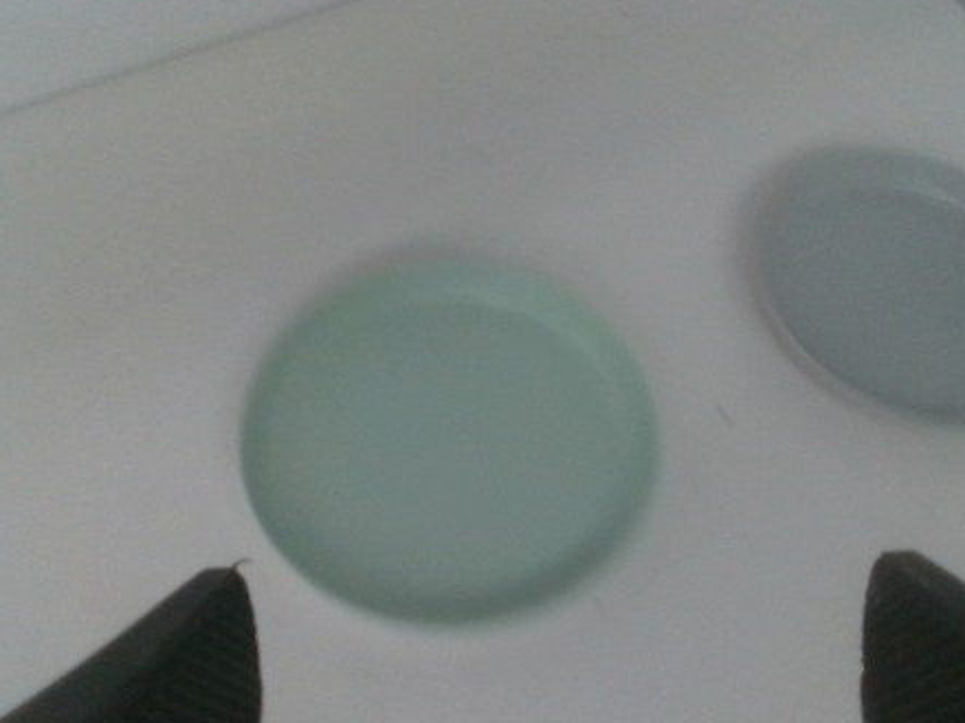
Would pulling the grey bowl @ [913, 282] to the left bring it closer to the centre of the photo?
Answer: Yes
Looking at this photo's reflection in a mirror, which side of the picture is the grey bowl @ [913, 282] on, right or left?
Answer: Left
